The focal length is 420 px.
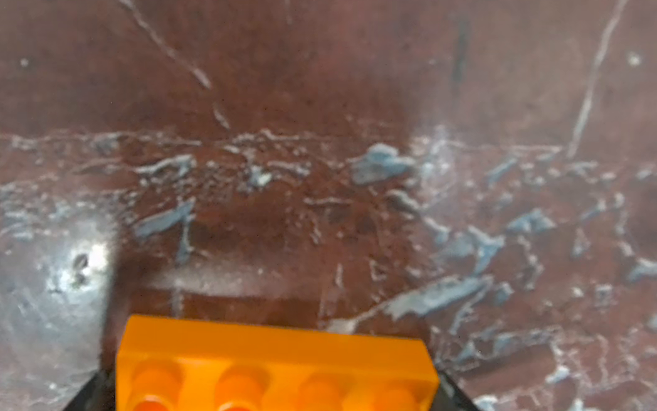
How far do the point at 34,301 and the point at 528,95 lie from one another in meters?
0.10

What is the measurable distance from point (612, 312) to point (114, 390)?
0.358ft

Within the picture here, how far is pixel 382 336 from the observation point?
10.0 cm

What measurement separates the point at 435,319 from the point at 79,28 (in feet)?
0.29

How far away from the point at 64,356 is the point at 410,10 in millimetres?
95

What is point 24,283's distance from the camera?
0.260ft

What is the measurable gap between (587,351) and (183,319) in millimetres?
92

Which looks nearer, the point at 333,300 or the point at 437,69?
the point at 437,69

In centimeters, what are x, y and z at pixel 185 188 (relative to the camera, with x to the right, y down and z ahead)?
(-2.7, -0.3, 7.5)

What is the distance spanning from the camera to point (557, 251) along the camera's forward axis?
95 mm

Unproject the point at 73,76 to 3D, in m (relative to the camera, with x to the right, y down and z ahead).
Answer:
(-0.042, -0.020, 0.062)

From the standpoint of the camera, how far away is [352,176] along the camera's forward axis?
0.261 feet

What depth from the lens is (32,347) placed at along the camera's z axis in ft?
0.29

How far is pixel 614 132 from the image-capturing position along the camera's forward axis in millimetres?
84

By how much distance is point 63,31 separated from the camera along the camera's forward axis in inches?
2.31

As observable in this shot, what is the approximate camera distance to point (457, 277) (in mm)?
95

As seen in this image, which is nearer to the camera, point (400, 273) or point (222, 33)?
point (222, 33)

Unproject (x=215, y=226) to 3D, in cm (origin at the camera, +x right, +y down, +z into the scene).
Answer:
(-2.2, 0.4, 8.0)

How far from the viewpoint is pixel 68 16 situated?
5.8 centimetres

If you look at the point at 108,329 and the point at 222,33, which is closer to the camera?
the point at 222,33

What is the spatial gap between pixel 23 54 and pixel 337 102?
2.05 inches
